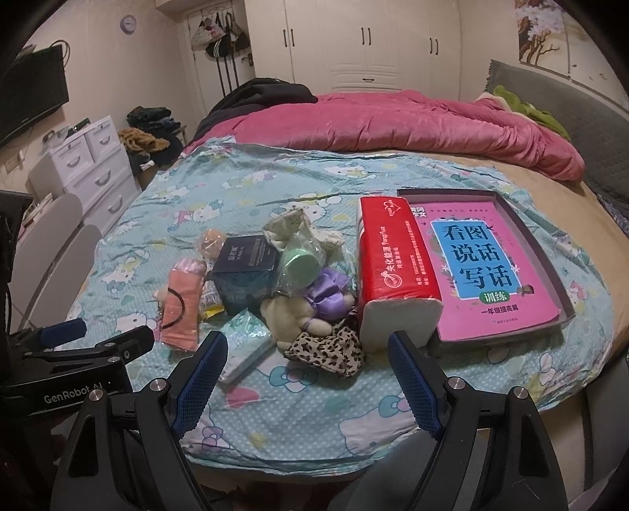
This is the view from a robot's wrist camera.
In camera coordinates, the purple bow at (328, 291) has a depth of 251 millimeters.
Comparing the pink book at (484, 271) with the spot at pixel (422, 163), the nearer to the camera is the pink book at (484, 271).
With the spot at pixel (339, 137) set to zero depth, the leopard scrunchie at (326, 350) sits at -368 millimeters.
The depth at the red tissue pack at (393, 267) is 215 millimeters.
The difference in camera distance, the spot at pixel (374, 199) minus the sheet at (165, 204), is -198 millimeters.
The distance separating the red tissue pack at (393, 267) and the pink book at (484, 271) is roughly 184 millimeters.
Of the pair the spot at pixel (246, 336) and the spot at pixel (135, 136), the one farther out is the spot at pixel (135, 136).
